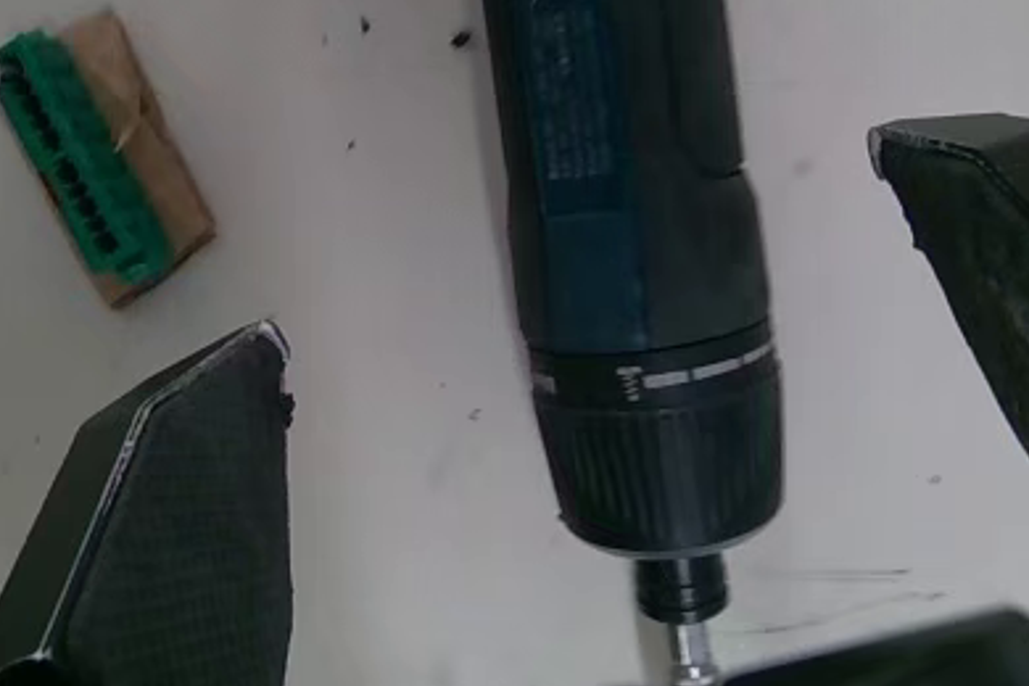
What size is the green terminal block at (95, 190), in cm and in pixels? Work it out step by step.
Physical span: about 4.5 cm
Edges: (14, 39), (145, 283)
Apparent span = sqrt((145 - 14)^2 + (283 - 39)^2) = 277 px
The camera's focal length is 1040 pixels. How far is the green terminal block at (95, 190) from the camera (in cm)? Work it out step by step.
Depth = focal length * physical span / apparent span = 1040 * 4.5 / 277 = 16.9 cm
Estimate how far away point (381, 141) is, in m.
0.176
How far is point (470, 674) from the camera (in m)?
0.189
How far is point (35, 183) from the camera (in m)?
0.184
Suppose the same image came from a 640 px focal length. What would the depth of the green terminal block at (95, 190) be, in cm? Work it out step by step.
Depth = focal length * physical span / apparent span = 640 * 4.5 / 277 = 10.4 cm
